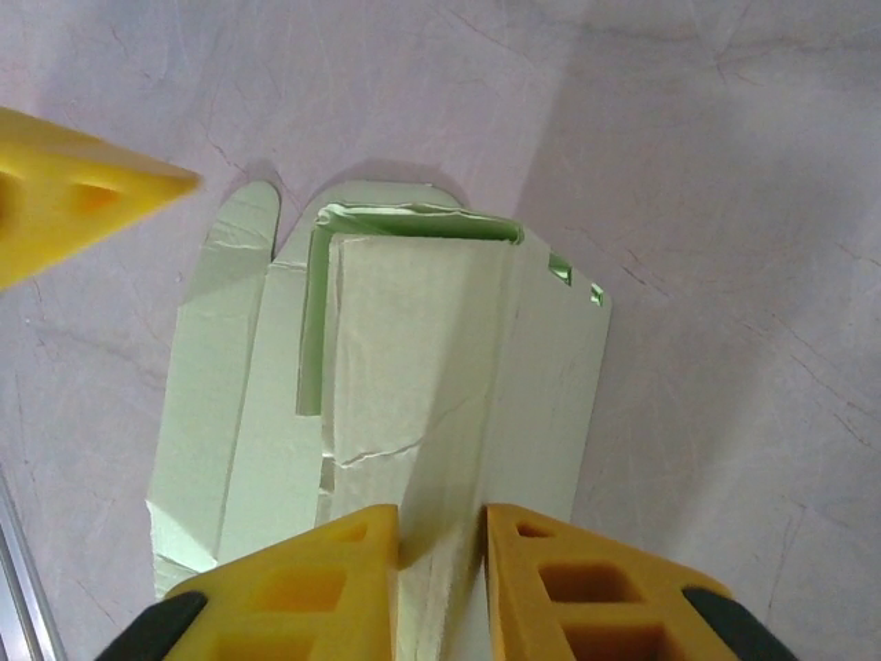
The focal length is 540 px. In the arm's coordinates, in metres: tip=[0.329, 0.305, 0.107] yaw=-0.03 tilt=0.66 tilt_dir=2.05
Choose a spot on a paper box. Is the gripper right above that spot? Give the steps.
Paper box: pixel (415, 358)
Going straight down, the gripper lands at: (442, 536)
Gap right in the image ≈ -0.003 m
Gap up in the image ≈ 0.031 m
Image right, in the arm's axes = (cos(yaw), sin(yaw)) = (cos(-0.03), sin(-0.03)) = (1.000, -0.030)
Image up, in the arm's axes = (-sin(yaw), cos(yaw)) = (0.030, 1.000)
Move = gap right × image right + gap up × image up = -0.003 × (1.000, -0.030) + 0.031 × (0.030, 1.000) = (-0.002, 0.031) m
Goal = tip + move = (0.329, 0.305) + (-0.002, 0.031) = (0.327, 0.336) m
Distance to move = √((-0.002)² + 0.031²) = 0.031 m
Lined up (within 0.02 m)? 0.031 ≥ 0.02, so no
